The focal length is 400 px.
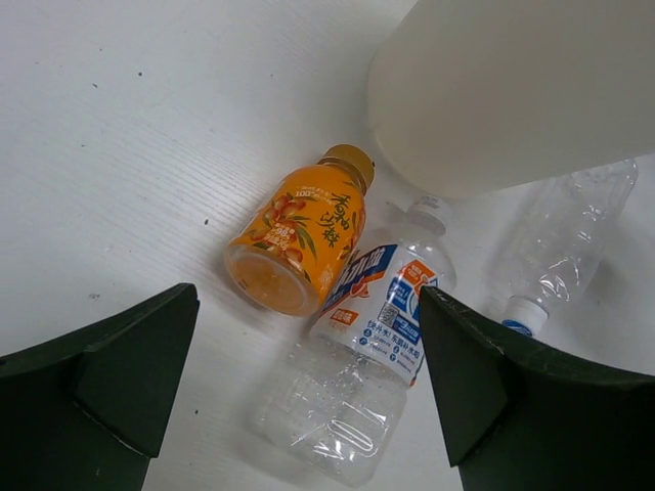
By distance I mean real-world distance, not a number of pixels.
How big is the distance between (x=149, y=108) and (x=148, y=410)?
21.1 centimetres

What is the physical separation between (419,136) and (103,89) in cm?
21.1

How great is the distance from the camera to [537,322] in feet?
1.14

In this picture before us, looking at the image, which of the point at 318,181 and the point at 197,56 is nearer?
the point at 318,181

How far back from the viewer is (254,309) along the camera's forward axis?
0.888ft

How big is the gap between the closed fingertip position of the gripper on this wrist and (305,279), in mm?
59

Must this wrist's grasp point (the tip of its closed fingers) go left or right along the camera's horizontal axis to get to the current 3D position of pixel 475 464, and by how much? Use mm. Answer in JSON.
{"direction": "right", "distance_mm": 42}

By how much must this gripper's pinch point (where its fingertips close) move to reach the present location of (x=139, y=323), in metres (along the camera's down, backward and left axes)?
(0.003, 0.044, 0.042)

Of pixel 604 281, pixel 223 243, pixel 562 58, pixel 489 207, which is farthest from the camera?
pixel 604 281

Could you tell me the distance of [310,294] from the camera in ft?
0.71

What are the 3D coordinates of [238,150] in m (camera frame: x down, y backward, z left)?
(-0.069, -0.281, 0.056)

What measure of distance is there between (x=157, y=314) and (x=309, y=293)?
108 millimetres

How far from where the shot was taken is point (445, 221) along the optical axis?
29.1cm

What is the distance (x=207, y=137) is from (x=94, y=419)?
0.22 m

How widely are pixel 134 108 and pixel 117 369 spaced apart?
0.21 m

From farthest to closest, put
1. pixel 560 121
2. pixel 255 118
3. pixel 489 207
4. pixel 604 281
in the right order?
pixel 604 281 → pixel 489 207 → pixel 255 118 → pixel 560 121

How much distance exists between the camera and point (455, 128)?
0.26 meters

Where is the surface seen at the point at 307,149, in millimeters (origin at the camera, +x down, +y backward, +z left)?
(-75, -302, 9)

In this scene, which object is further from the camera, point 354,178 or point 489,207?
point 489,207

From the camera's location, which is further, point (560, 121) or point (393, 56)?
point (393, 56)

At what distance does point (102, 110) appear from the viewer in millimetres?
248

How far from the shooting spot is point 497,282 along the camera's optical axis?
14.37 inches

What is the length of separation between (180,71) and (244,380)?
0.694 feet

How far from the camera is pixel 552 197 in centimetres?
41.1

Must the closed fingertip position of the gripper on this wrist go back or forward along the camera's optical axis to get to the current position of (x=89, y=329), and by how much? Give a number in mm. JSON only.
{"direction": "back", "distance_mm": 51}

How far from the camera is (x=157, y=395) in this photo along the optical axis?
4.56 inches

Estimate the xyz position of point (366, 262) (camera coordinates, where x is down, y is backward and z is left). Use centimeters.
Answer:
(0.8, -26.3, -3.1)
